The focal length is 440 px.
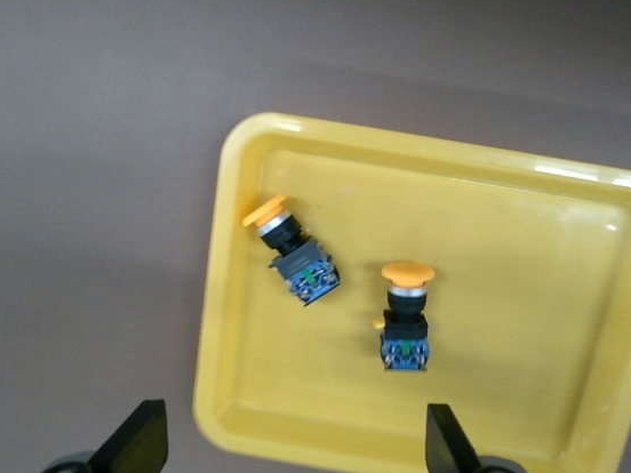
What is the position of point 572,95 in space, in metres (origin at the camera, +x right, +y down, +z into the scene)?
(0.186, -0.103, 0.316)

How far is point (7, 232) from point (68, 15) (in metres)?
0.177

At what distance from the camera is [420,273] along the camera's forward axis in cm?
32.3

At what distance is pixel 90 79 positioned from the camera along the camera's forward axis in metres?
0.345

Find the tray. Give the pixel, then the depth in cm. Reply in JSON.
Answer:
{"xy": [221, 319], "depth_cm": 33.9}

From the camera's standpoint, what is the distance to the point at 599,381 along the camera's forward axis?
13.25 inches

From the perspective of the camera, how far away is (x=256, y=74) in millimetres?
334

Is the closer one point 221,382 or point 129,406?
point 221,382

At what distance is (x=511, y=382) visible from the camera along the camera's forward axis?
35.0cm

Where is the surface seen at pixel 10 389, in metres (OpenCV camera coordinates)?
(-0.266, 0.133, 0.387)

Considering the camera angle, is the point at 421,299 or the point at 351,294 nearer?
the point at 421,299

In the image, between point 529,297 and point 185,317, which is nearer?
point 529,297

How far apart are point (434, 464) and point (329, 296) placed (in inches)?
8.80

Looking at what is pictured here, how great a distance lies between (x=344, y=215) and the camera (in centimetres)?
34.2

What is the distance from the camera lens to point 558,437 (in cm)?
35.3

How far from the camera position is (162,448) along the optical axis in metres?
0.147

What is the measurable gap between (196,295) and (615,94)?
352 mm

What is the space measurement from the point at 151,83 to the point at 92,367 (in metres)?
0.240
